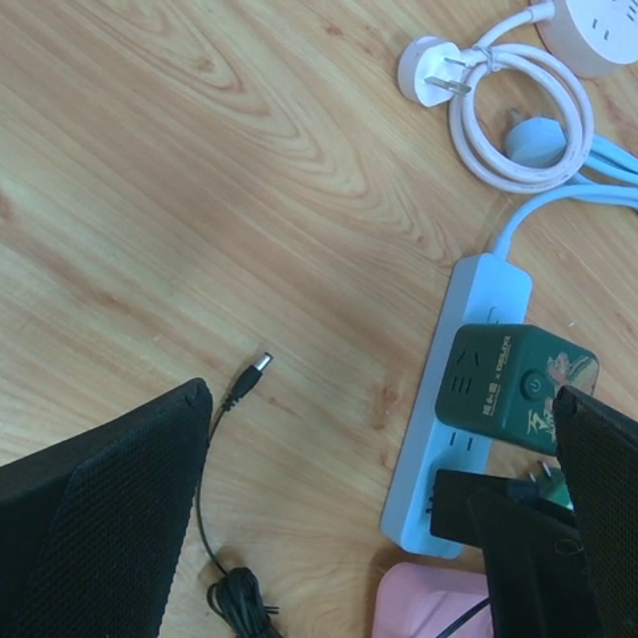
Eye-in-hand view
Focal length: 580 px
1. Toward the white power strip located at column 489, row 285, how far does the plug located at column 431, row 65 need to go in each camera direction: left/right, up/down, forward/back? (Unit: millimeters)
Right by 36 mm, then down by 120 mm, then forward by 20 mm
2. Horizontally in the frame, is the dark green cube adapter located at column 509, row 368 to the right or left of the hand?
Right
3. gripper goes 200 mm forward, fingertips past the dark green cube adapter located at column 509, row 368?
Yes
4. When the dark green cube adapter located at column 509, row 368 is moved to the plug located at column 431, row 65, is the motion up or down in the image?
Up
